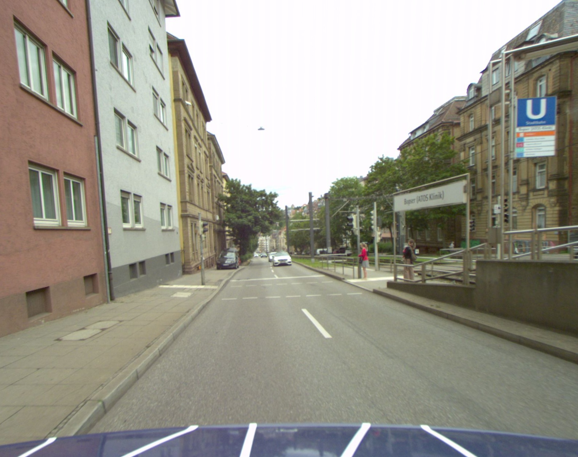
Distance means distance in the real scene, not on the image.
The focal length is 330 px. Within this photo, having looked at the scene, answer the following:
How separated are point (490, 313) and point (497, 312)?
17 centimetres

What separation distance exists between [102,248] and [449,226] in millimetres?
42923

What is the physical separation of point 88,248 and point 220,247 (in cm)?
3377

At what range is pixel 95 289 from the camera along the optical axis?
8671mm

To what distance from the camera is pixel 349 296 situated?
11764mm

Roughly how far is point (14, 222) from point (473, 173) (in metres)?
39.3

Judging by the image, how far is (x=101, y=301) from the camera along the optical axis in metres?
8.82

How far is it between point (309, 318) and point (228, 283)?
10.4m

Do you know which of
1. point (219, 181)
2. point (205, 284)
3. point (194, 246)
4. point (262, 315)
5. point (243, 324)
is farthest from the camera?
point (219, 181)

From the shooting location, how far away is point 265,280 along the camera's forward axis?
18.6 metres

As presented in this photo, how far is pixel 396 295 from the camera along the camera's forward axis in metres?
10.9

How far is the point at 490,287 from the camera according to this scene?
6753 millimetres

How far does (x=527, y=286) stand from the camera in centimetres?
589

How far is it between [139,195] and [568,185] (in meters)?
32.0

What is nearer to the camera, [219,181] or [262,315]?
[262,315]

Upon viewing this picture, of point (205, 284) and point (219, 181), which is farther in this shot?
point (219, 181)

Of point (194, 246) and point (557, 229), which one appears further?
point (557, 229)

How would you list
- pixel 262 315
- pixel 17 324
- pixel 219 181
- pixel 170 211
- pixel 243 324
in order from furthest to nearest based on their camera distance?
pixel 219 181
pixel 170 211
pixel 262 315
pixel 243 324
pixel 17 324

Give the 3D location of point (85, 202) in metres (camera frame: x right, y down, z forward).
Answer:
(-5.47, -0.71, 8.47)

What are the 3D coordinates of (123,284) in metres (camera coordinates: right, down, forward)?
(-5.53, 1.83, 10.48)

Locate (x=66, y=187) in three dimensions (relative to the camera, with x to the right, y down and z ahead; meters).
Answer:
(-5.52, -1.01, 7.81)

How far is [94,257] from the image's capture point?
8.62 meters

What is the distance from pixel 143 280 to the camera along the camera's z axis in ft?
41.0
